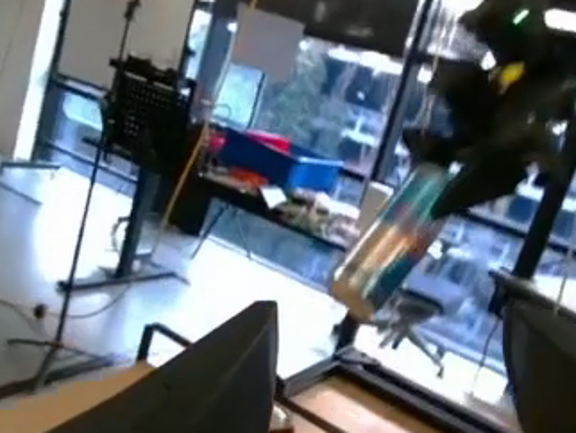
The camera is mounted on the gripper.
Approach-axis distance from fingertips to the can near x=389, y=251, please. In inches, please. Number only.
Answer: 13.5
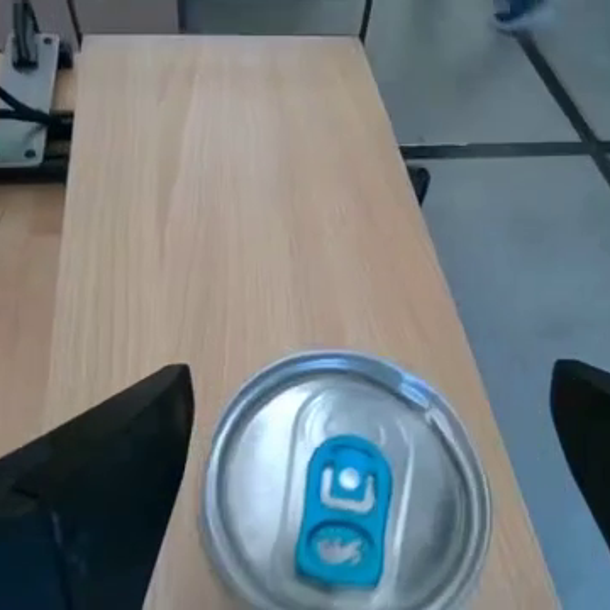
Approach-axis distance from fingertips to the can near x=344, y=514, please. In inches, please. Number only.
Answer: 2.9
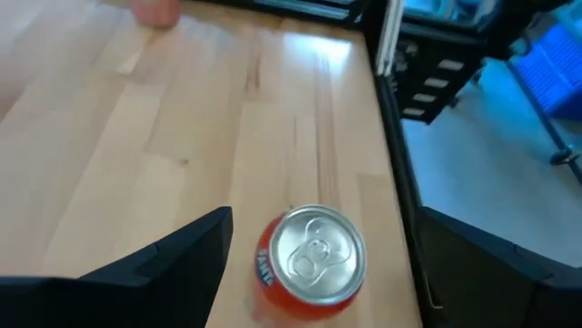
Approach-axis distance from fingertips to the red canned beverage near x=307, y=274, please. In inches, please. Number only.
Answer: 1.0
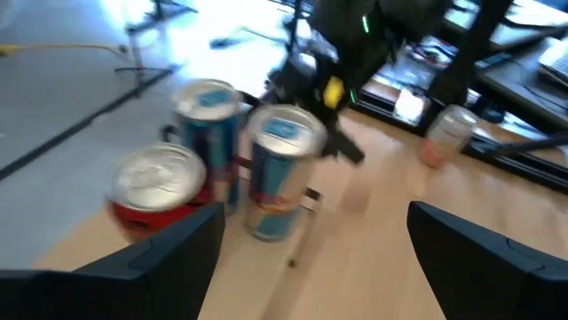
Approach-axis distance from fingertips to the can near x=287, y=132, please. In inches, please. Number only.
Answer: 4.1
